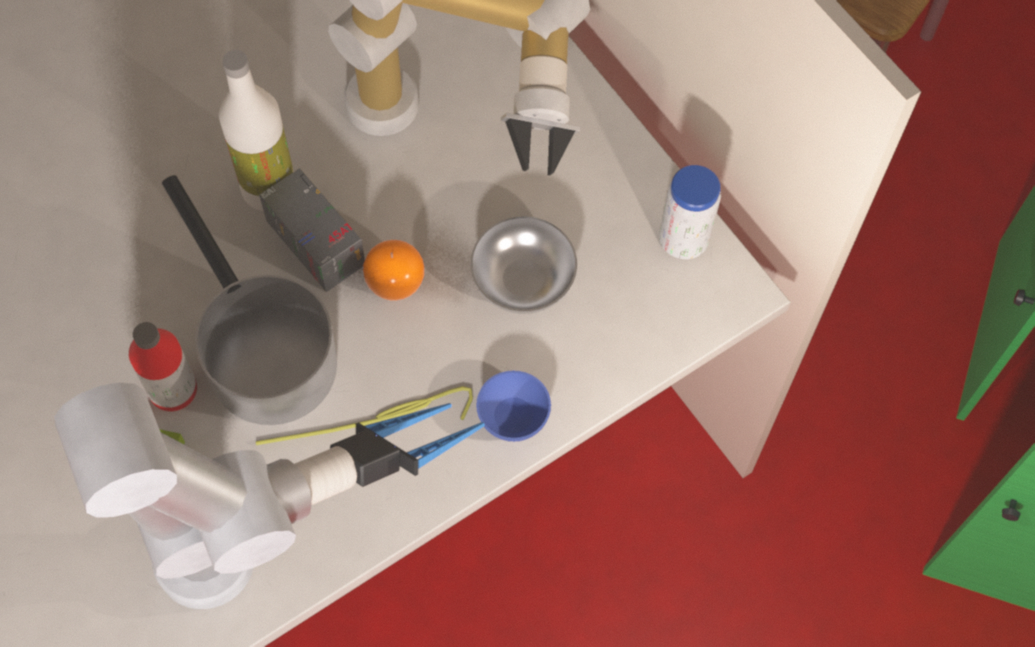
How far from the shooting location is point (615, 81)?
2297mm

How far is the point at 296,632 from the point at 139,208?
873 millimetres

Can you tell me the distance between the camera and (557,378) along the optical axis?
1.995 metres

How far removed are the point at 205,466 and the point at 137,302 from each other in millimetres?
533

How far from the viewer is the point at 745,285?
6.741 ft

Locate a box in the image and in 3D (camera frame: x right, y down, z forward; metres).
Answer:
(313,230), at (-0.266, -0.122, 2.000)

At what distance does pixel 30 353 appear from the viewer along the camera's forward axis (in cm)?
200.1

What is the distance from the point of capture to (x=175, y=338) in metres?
1.878

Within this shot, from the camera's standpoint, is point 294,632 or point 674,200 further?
point 294,632

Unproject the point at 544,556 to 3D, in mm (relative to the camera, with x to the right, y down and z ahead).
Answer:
(47, 406, 2680)

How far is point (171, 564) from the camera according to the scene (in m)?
1.697

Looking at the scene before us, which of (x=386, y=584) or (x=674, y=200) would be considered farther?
(x=386, y=584)

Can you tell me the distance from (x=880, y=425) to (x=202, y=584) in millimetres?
1414

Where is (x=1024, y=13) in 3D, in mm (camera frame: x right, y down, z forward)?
(1050, -643, 3183)

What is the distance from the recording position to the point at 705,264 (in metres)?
2.067

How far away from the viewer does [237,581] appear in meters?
1.841

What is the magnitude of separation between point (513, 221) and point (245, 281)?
0.362m

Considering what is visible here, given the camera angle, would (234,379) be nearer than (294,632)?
Yes
